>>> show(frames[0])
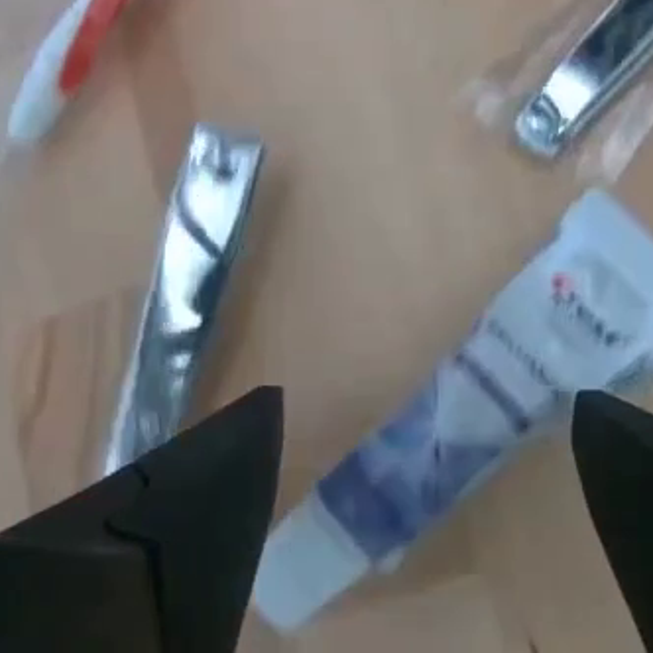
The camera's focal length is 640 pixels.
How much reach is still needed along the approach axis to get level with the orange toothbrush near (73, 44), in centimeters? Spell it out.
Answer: six centimetres
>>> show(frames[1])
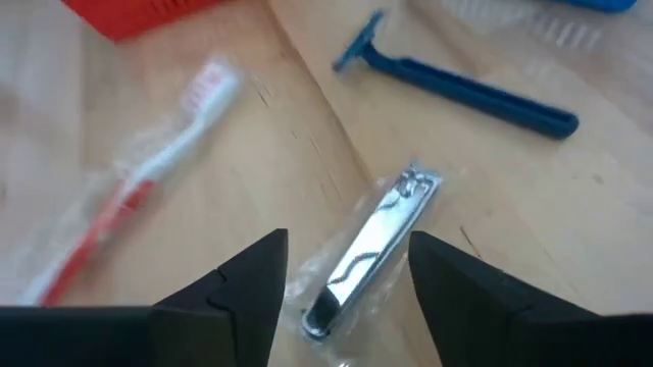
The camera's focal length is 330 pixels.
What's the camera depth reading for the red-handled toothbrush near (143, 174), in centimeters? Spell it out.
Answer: sixteen centimetres
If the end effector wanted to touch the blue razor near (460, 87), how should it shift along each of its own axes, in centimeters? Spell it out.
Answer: right by five centimetres; up by four centimetres; forward by seven centimetres
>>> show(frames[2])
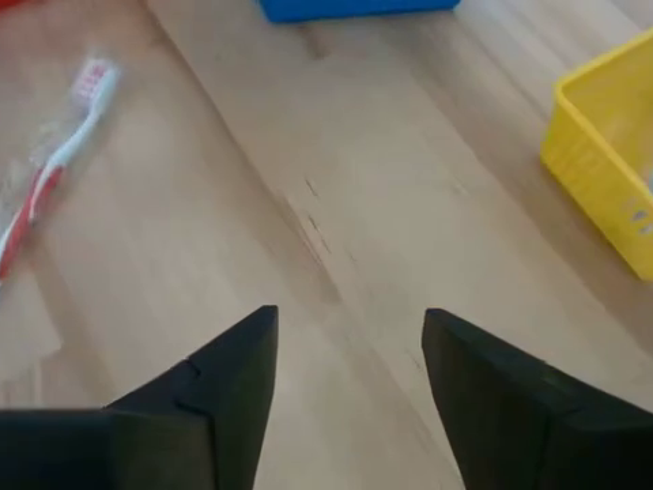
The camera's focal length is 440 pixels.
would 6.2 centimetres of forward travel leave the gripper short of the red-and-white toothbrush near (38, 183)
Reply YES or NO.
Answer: YES
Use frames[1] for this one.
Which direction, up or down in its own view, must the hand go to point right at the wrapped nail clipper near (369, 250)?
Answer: down
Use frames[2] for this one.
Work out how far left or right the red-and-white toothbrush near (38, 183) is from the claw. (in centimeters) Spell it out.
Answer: left by seventeen centimetres
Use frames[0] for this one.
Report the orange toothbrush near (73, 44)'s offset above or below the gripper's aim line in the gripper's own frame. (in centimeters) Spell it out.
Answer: up by six centimetres
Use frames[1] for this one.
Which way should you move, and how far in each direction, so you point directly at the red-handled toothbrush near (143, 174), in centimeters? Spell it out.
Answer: left by ten centimetres; up by zero centimetres
